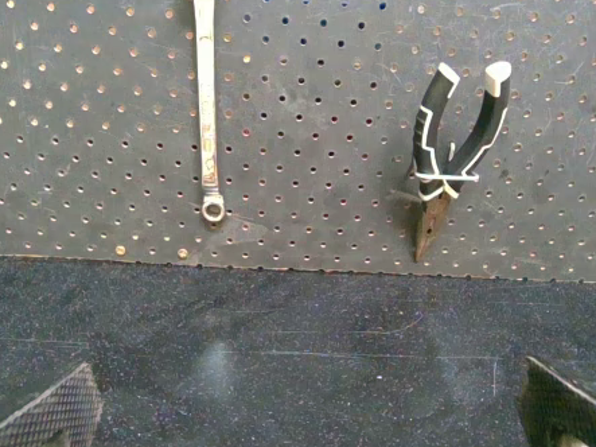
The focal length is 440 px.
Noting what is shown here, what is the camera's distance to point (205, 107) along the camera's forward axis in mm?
318

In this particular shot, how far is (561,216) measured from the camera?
0.361m

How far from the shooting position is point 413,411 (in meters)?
0.264

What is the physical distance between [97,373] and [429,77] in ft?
0.994

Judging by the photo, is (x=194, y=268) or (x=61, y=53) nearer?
(x=61, y=53)

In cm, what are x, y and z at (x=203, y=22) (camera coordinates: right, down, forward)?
(-6.3, -13.5, 29.3)

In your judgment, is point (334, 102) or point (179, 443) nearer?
point (179, 443)

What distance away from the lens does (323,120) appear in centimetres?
32.7

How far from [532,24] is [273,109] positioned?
0.189 m

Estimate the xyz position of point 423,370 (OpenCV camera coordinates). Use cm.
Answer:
(8.4, 9.9, 29.2)

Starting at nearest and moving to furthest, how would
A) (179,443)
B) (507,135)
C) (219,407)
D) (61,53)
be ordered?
1. (179,443)
2. (219,407)
3. (61,53)
4. (507,135)

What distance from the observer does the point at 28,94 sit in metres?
0.316

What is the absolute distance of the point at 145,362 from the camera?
286mm

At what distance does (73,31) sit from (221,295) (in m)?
0.217

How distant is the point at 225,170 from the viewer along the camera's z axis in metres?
0.343

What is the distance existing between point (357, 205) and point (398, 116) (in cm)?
7.7

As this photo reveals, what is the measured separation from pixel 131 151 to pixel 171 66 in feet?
0.238

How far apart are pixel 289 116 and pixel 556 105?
0.651 feet

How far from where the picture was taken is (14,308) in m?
0.322

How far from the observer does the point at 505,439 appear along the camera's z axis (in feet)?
0.821

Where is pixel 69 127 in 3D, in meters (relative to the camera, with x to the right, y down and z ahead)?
(-0.172, -0.072, 0.326)

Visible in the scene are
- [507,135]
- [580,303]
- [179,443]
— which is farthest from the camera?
[580,303]
